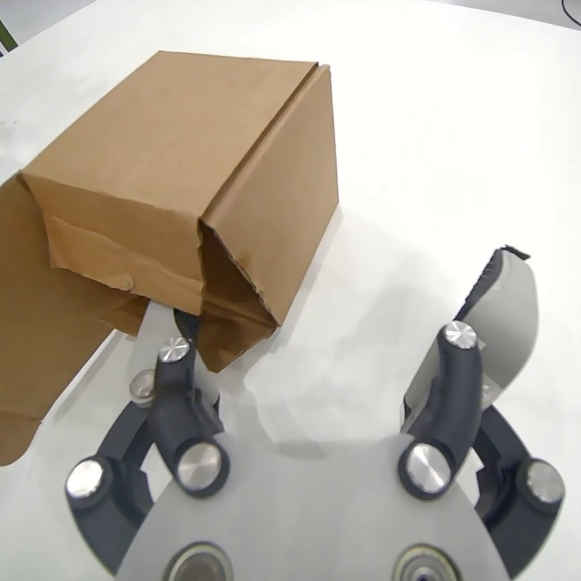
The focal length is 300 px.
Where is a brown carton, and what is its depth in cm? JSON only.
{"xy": [192, 190], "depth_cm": 7.4}
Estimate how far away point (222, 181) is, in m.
0.075
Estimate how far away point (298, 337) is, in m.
0.135
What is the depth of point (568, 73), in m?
0.203
